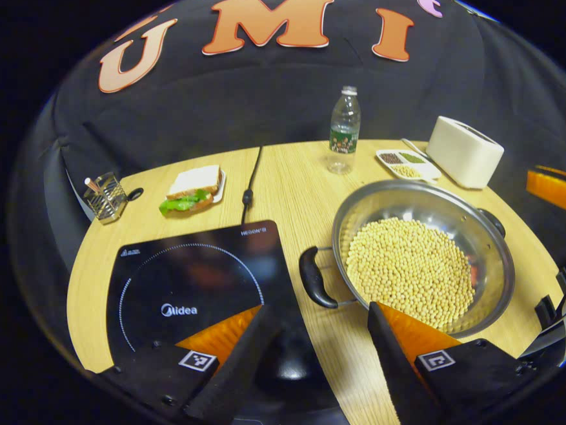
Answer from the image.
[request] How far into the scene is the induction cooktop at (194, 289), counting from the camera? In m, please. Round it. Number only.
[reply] 0.19
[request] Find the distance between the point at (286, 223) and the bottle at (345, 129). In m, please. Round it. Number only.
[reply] 0.22
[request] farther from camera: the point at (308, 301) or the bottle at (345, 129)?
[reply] bottle at (345, 129)
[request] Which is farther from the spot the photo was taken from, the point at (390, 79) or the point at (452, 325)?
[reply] point at (390, 79)
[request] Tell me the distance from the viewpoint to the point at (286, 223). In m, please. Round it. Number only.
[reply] 0.31
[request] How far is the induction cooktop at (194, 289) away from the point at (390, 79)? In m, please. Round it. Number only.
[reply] 0.73
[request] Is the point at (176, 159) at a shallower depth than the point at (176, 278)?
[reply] No
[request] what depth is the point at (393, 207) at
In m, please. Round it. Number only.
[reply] 0.27
